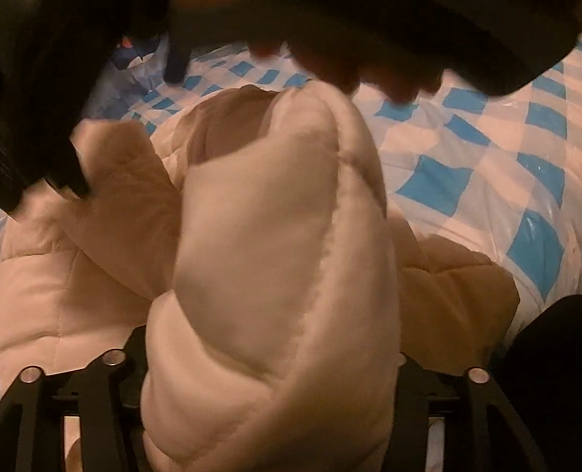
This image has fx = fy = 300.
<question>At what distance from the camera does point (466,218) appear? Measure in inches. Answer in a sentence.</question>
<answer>Seen from the camera, point (466,218) lies at a depth of 8.0 in.</answer>
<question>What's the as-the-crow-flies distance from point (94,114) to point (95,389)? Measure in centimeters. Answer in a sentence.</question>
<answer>A string stretched from point (94,114) to point (95,389) would measure 116.6 cm.</answer>
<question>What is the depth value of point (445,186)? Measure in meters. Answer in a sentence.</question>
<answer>Measured from the camera, point (445,186) is 0.230 m away.</answer>
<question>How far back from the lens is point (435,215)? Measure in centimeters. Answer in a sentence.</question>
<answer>From the viewpoint of this photo, point (435,215) is 21.5 cm away.</answer>
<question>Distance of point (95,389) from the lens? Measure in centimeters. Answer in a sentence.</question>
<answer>Relative to the camera, point (95,389) sits at a depth of 6.1 cm.</answer>
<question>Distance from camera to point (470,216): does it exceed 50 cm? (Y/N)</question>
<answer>N</answer>
